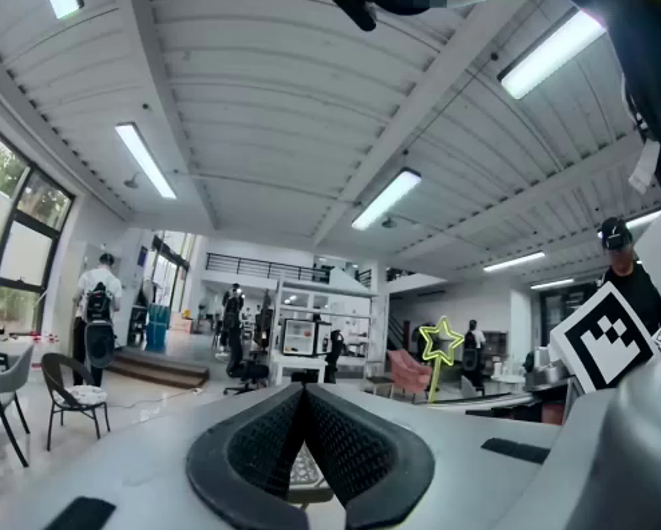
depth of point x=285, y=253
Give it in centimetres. 566.3 cm
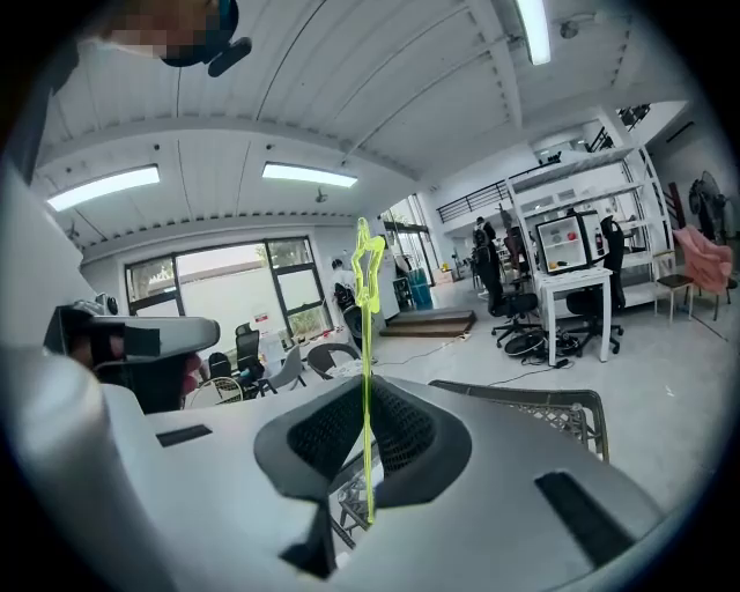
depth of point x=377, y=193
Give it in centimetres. 328.6 cm
